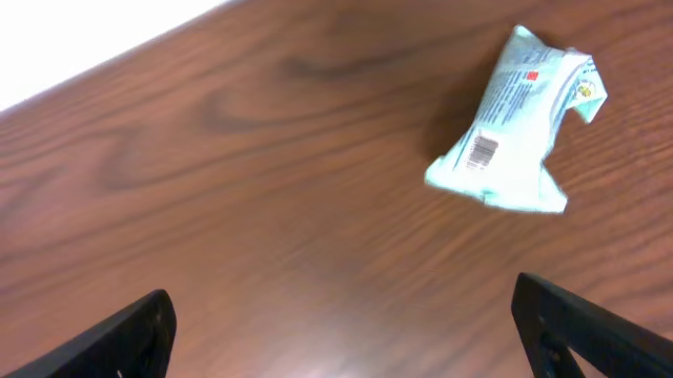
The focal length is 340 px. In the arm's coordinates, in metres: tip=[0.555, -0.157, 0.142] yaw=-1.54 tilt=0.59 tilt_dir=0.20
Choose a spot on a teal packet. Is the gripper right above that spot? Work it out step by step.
Teal packet: pixel (545, 82)
Spot straight below the gripper: (357, 268)
Error right in the image ≈ 0.114 m
Error up in the image ≈ 0.114 m
Image right, in the arm's axes = (cos(yaw), sin(yaw)) = (cos(-1.54), sin(-1.54)) = (0.031, -1.000)
Image up, in the arm's axes = (-sin(yaw), cos(yaw)) = (1.000, 0.031)
Move = error right · image right + error up · image up = 0.114 · (0.031, -1.000) + 0.114 · (1.000, 0.031) = (0.118, -0.110) m
New position = tip + move = (0.555, -0.157) + (0.118, -0.110) = (0.673, -0.267) m
Length of the move = √(0.118² + (-0.110)²) = 0.161 m
Lined up (within 0.02 m)? 0.161 ≥ 0.02, so no
